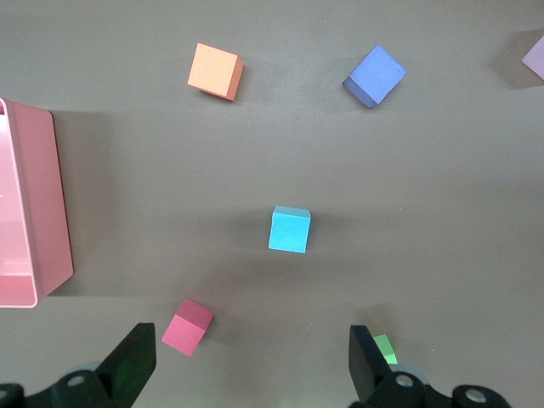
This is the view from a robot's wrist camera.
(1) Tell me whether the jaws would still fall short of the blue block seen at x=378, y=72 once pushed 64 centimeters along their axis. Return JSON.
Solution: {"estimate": false}
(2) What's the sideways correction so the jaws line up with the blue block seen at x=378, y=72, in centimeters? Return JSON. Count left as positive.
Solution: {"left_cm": -15.6}
